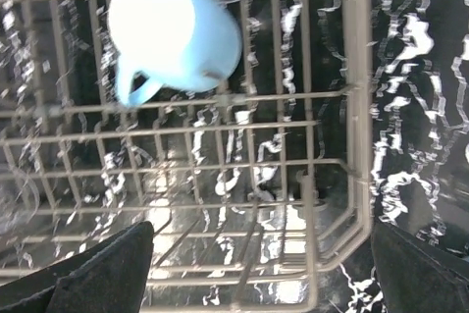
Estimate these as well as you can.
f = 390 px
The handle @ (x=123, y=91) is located 21.8 cm from the end effector's fingertips.
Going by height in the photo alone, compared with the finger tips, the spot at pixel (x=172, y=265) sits lower.
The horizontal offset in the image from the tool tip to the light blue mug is 5.7 cm left.
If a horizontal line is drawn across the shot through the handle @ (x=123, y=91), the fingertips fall below it.
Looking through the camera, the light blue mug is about 25.3 cm away.
